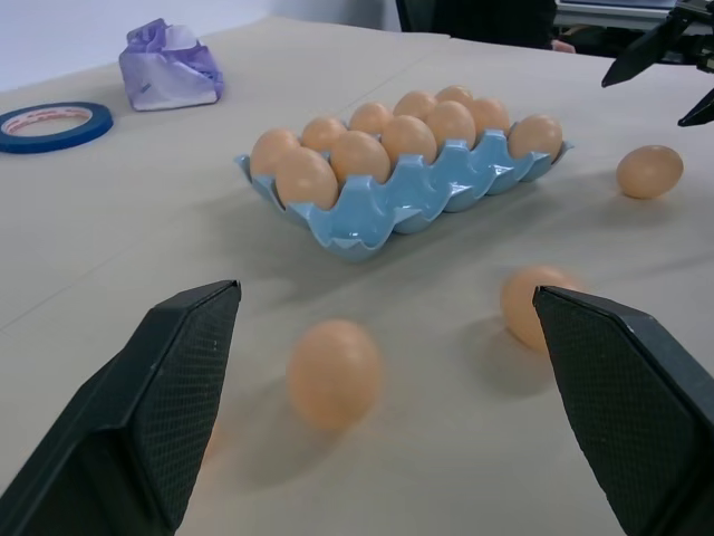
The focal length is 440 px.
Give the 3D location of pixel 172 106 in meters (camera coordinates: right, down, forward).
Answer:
(-0.207, -0.187, 0.500)

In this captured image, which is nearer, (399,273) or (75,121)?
(399,273)

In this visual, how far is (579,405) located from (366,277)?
0.616 ft

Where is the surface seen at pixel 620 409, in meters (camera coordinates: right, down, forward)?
(0.044, 0.023, 0.070)

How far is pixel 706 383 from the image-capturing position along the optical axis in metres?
0.061

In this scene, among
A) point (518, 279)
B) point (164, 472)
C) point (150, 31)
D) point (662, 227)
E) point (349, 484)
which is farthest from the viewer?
point (150, 31)

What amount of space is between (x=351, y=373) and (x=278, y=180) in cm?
15.7

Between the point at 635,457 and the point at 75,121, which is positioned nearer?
the point at 635,457

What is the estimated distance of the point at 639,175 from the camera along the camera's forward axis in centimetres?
32.4

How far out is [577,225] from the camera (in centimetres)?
30.9

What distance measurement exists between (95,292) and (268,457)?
0.160m

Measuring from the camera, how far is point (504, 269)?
10.59 inches

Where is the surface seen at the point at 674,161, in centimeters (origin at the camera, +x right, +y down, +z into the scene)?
(23.4, -7.9, 31.5)

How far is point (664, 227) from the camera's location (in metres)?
0.306

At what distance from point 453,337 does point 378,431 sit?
0.219ft

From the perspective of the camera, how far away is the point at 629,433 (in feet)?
0.224

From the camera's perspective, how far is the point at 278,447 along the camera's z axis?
0.178 metres

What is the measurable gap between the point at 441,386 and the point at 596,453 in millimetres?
127

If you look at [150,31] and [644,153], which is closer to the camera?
[644,153]

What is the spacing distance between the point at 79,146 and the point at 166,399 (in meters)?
0.465

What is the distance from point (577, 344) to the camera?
0.275 ft

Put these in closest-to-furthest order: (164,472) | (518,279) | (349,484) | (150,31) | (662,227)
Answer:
(164,472)
(349,484)
(518,279)
(662,227)
(150,31)

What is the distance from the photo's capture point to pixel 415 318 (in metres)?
0.236
